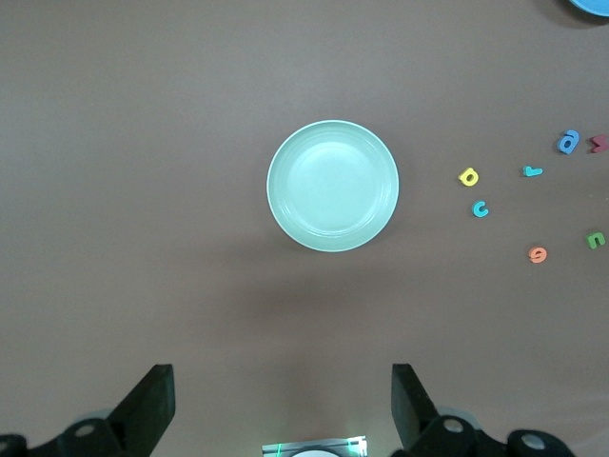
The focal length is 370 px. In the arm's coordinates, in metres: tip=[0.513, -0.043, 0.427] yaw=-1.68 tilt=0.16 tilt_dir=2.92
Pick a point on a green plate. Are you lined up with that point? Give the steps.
Green plate: at (332, 186)
Where the gripper would land: (305, 204)
Error right in the picture ≈ 0.043 m
Error up in the picture ≈ 0.028 m
Picture right, in the arm's axes = (cos(yaw), sin(yaw)) = (cos(-1.68), sin(-1.68)) = (-0.109, -0.994)
Picture up, in the arm's axes = (-sin(yaw), cos(yaw)) = (0.994, -0.109)
Move = error right · picture right + error up · picture up = 0.043 · (-0.109, -0.994) + 0.028 · (0.994, -0.109) = (0.023, -0.046) m
Goal = tip + move = (0.513, -0.043) + (0.023, -0.046) = (0.536, -0.089) m
Length of the move = √(0.023² + (-0.046)²) = 0.051 m
Lined up (within 0.02 m)? 0.051 ≥ 0.02, so no
